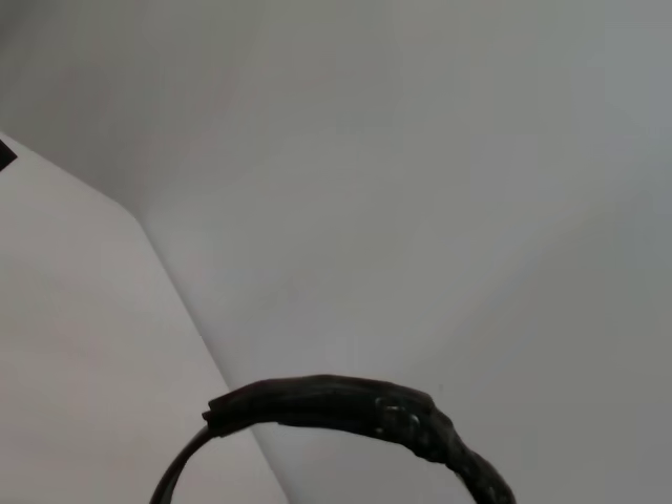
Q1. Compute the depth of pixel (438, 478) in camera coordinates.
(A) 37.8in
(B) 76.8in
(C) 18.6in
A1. C

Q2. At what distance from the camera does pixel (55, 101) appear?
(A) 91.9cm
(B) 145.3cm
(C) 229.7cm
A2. A

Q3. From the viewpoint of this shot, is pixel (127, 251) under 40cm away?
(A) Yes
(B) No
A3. B

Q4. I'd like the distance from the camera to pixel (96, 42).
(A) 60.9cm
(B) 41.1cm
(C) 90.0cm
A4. C

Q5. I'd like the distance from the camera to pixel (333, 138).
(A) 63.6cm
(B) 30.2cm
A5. A

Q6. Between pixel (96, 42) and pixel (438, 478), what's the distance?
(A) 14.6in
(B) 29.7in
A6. B

